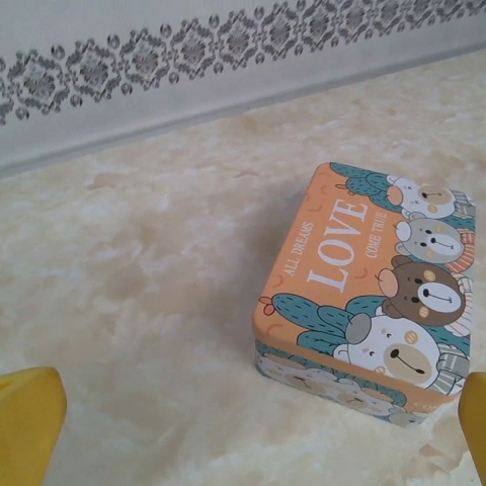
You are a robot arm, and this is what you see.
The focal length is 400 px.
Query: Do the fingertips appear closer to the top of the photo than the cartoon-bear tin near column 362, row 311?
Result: no
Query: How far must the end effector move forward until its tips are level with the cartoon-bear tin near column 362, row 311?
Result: approx. 5.4 in
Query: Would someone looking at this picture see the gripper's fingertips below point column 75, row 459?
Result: no
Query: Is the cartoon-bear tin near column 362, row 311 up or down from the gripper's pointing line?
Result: down
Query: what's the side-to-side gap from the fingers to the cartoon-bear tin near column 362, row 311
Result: right: 2.5 in
